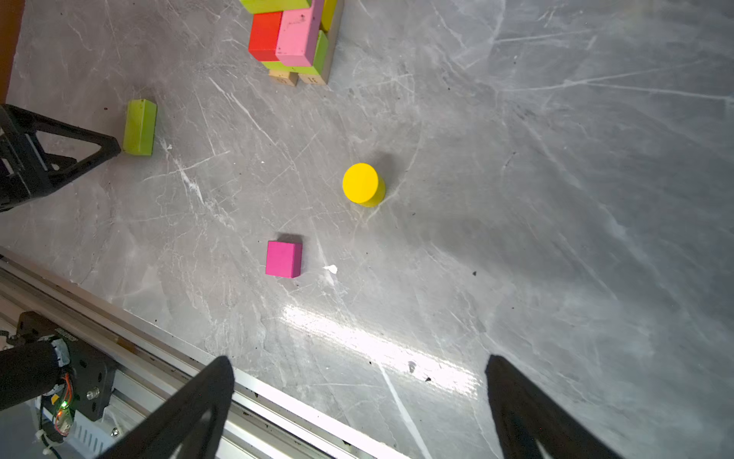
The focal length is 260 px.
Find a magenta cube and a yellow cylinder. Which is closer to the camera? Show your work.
Magenta cube: at (284, 252), depth: about 23.9 cm
Yellow cylinder: at (363, 185), depth: about 20.3 cm
Comparison: 20.3 < 23.9
Closer: yellow cylinder
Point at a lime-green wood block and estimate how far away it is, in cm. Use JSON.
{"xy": [322, 45], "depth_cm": 23.0}
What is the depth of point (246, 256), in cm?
26.9
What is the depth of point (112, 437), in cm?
31.3
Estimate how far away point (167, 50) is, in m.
0.321
